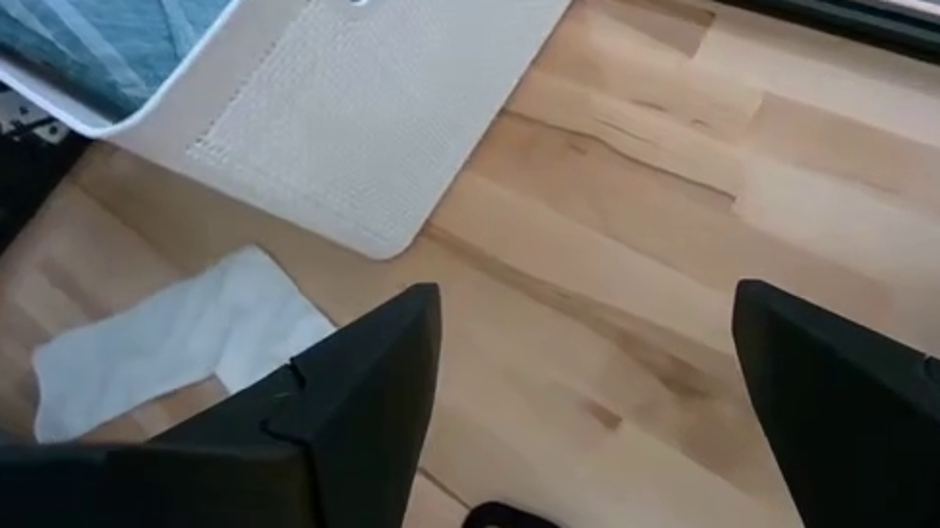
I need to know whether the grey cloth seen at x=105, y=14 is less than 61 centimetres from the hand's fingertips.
Yep.
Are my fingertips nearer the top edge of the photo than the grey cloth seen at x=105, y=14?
Nope.
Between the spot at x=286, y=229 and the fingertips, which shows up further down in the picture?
The fingertips.
